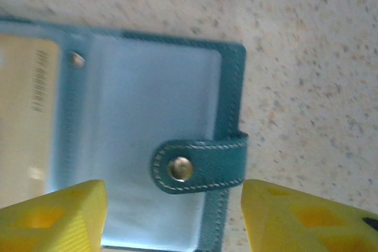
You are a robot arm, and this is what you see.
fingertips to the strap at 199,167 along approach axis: 0.7 inches
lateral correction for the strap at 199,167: right
